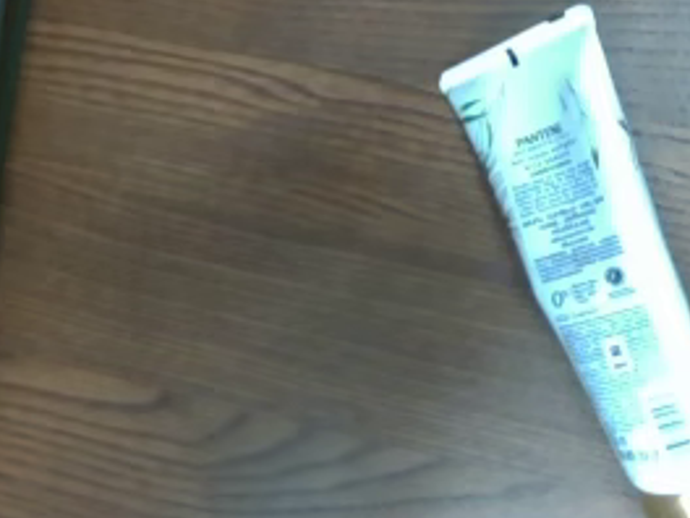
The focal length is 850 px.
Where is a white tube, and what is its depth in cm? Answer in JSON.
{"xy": [529, 92], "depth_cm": 34.7}
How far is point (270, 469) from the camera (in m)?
0.396
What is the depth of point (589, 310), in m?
0.333
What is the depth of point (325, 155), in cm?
38.8
